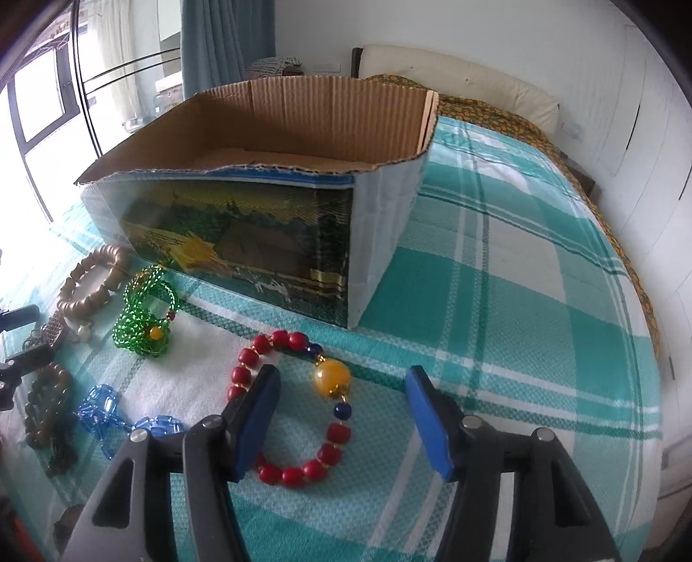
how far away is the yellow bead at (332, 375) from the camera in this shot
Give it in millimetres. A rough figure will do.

110 mm

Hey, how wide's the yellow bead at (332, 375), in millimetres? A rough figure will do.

16 mm

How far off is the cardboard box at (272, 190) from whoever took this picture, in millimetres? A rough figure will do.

81 mm

